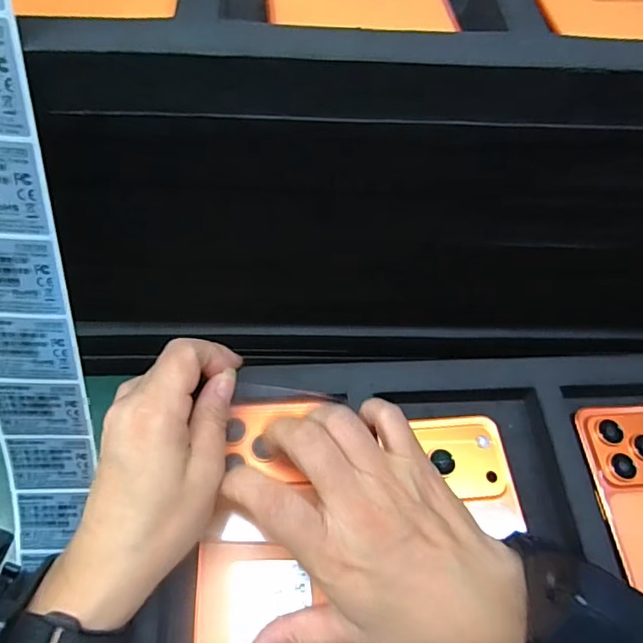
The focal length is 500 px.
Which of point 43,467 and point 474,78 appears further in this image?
point 43,467

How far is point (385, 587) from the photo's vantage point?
0.221m

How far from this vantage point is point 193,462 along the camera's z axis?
237 millimetres

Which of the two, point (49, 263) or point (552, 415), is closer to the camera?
point (49, 263)

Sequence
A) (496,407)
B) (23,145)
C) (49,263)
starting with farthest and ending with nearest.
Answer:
1. (496,407)
2. (49,263)
3. (23,145)

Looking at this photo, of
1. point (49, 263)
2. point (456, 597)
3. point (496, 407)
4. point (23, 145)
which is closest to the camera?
point (23, 145)

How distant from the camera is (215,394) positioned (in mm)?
264

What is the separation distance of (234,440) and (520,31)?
0.793 ft

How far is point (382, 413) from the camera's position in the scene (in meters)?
0.255

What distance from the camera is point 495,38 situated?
0.169m

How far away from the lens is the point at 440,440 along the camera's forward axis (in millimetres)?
307

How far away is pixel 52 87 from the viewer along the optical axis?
15.6cm

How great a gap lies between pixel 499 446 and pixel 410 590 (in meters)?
0.117

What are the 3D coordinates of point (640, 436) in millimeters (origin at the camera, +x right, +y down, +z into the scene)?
(193, 69, 315)

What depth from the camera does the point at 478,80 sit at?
16.4 centimetres

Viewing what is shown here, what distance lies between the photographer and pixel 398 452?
9.83 inches

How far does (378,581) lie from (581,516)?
0.443ft

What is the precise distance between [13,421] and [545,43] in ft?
0.898

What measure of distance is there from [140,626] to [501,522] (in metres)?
0.194

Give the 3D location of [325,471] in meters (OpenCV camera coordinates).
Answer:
(0.002, 0.068, 0.233)

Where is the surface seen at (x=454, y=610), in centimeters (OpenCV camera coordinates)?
(5.5, 11.9, 21.7)

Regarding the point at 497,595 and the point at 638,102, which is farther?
the point at 497,595

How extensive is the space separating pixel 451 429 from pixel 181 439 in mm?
162
